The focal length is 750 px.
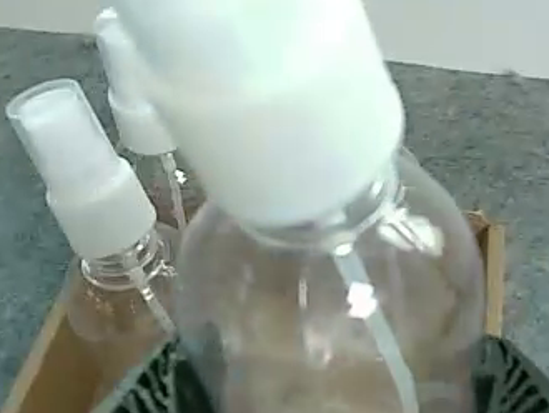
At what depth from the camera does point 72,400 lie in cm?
27.6

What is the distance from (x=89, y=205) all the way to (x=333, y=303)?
0.106m

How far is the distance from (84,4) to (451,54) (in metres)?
0.205

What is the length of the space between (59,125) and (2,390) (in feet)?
0.512

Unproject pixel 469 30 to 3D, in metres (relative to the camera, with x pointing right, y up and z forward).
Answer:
(0.100, 0.090, 0.376)

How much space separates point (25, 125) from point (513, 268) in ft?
0.675

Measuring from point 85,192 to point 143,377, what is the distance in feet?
0.303

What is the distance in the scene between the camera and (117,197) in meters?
0.191

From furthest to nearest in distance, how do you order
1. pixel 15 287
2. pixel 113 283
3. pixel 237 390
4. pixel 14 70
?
pixel 14 70, pixel 15 287, pixel 113 283, pixel 237 390

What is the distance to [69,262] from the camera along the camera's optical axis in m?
0.337

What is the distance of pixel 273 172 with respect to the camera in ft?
0.266

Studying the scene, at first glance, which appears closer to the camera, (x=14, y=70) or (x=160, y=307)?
(x=160, y=307)

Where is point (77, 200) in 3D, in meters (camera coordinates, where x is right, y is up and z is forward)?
(-0.047, 0.001, 0.190)

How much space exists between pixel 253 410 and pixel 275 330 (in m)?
0.016

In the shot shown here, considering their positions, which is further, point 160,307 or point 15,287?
point 15,287

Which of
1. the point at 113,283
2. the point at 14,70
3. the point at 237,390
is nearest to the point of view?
the point at 237,390

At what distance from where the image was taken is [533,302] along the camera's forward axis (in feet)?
0.969

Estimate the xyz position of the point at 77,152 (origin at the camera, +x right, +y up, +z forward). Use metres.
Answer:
(-0.046, 0.013, 0.185)

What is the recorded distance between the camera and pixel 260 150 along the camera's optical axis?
7.9cm

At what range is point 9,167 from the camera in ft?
1.251

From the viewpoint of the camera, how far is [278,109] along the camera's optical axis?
7.6 cm

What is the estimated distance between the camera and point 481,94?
381mm
